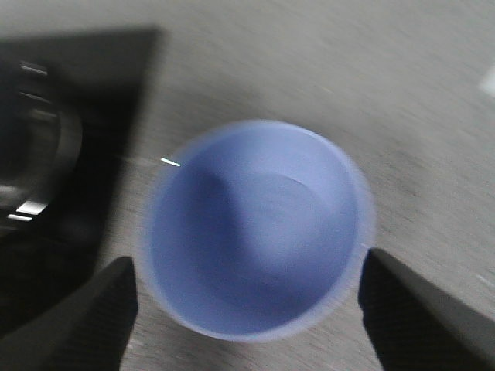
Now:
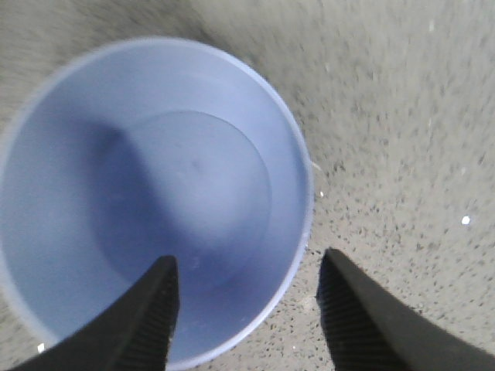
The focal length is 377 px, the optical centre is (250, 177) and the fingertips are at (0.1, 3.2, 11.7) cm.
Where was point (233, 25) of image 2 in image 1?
[310, 120]
